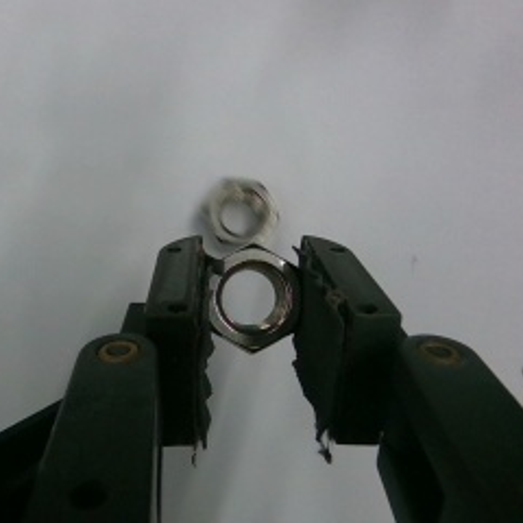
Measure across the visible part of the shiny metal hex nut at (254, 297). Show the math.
Real size ~ 2.0 cm
Endpoints: (244, 348), (265, 250)
Size in the image = sqrt((265 - 244)**2 + (348 - 250)**2) = 100 px
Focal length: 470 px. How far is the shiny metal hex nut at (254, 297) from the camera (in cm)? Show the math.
Depth = focal length * real size / size in the image = 470 * 2.0 / 100 = 9.4 cm
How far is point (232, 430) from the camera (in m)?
0.145
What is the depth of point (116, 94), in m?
0.160
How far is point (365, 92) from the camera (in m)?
0.163
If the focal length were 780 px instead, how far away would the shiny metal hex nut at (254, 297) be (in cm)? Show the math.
Depth = focal length * real size / size in the image = 780 * 2.0 / 100 = 15.6 cm
